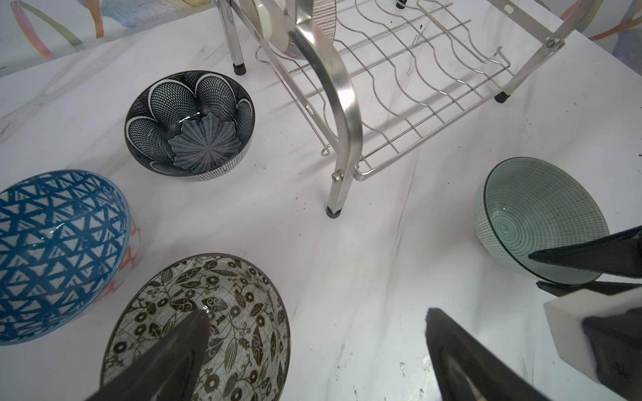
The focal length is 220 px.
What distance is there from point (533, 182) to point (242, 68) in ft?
1.206

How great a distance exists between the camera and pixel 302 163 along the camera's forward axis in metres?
0.270

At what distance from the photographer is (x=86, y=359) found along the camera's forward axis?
18.7 centimetres

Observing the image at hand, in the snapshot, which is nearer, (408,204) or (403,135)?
(408,204)

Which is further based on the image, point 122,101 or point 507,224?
point 122,101

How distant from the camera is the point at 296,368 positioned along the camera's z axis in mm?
195

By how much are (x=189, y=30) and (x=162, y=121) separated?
192 mm

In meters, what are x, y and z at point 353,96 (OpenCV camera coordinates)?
(0.020, -0.052, 0.127)

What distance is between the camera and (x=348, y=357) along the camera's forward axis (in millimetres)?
202

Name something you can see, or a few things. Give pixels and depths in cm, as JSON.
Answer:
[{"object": "pale green bowl", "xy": [535, 215], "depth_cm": 24.1}]

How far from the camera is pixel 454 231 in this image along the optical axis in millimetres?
254

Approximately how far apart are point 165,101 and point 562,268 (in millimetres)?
406

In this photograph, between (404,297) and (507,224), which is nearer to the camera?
(404,297)

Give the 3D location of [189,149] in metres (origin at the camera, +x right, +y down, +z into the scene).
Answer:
(-0.141, -0.046, 0.248)

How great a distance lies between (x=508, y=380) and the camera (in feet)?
0.198

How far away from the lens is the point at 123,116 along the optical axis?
0.902 feet

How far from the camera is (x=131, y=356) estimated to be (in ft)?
0.510

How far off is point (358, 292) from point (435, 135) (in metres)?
0.216
